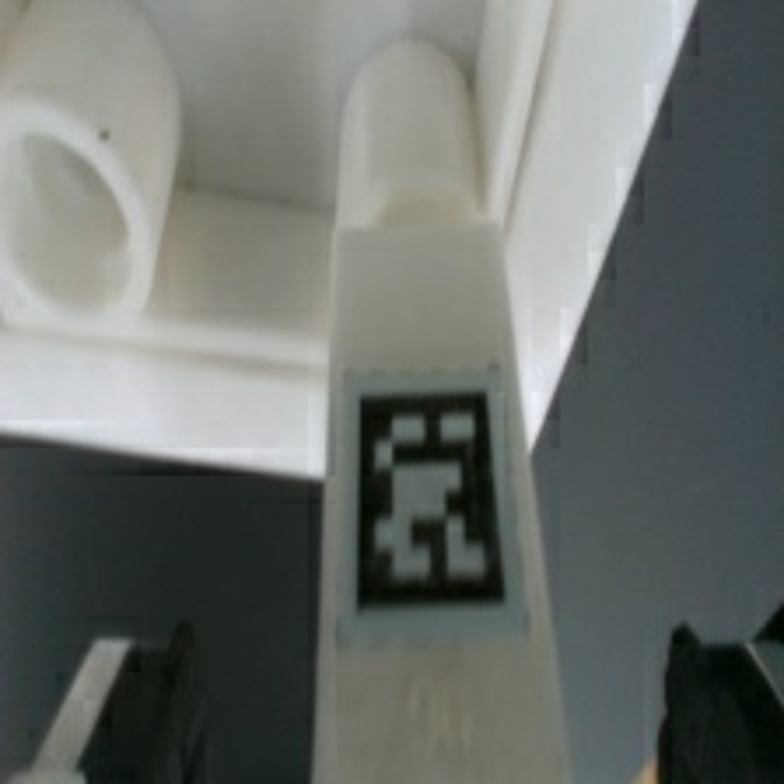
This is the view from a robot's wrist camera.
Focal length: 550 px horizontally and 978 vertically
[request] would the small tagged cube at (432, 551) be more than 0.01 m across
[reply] Yes
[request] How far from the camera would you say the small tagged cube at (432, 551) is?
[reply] About 7.8 cm
